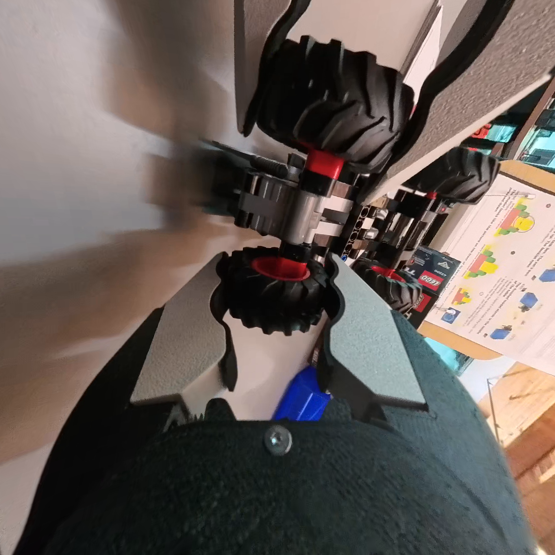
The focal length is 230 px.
Estimate how far from the lens the lego truck chassis near 297,207 is. Use m. Answer in JSON.

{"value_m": 0.099}

which one closer to camera, the wheel near 276,297 or point 311,140? Answer in JSON.

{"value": "point 311,140"}

Could you work out the distance between the lego truck chassis near 297,207 and the wheel near 276,297 (m)? Answer in JSON.

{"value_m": 0.039}

Taking depth into account, what's the distance between point 269,360 and point 346,280 (m)? Answer in JSON.

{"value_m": 0.291}

